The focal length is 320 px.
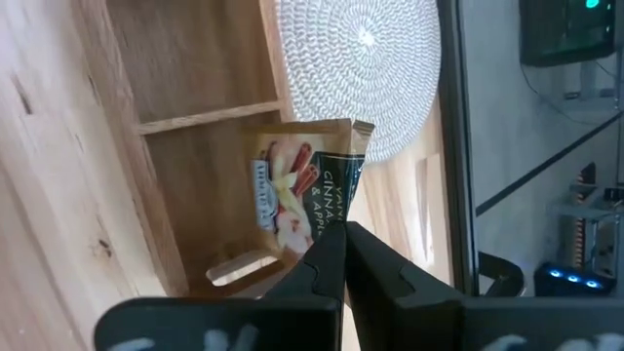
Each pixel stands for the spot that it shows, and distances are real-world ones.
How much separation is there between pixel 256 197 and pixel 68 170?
0.301 feet

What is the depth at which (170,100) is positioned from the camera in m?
0.167

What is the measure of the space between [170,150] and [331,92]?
0.116m

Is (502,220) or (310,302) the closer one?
(310,302)

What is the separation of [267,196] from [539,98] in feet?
10.045

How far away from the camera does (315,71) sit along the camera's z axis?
0.217 meters

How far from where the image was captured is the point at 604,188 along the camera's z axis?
3247mm

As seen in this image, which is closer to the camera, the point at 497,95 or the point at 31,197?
the point at 31,197

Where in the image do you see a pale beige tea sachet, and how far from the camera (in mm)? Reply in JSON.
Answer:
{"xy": [304, 185], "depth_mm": 122}

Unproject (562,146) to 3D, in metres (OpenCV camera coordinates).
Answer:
(2.316, -0.289, 2.925)

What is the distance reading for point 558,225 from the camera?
3110mm

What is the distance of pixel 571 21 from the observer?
2.078 m

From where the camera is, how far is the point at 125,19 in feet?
0.501

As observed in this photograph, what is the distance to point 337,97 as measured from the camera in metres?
0.231

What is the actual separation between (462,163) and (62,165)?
0.324 m

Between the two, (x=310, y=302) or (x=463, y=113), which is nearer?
(x=310, y=302)

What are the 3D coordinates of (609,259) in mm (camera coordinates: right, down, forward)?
(2822, 780, 2995)

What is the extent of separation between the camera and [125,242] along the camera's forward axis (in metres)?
0.168
